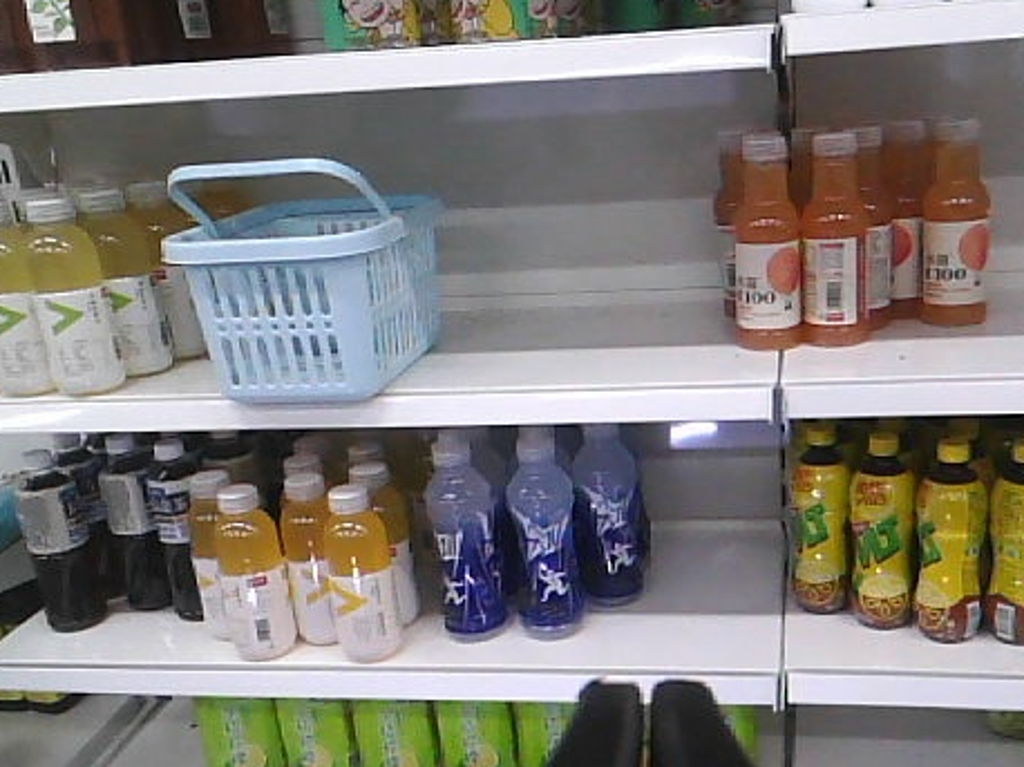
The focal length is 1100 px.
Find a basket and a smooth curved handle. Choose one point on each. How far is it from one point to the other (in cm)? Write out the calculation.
Basket: pixel (316, 291), depth ≈ 96.3 cm
Smooth curved handle: pixel (260, 168), depth ≈ 93.3 cm
Gap across the image ≈ 10.5 cm
Depth gap = 96.3 − 93.3 = 3.0 cm
Distance = √(gap across the image² + depth gap²) = √(10.5² + 3.0²) = 10.9 cm
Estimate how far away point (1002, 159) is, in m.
1.208
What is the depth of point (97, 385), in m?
1.082
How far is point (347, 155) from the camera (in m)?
1.305
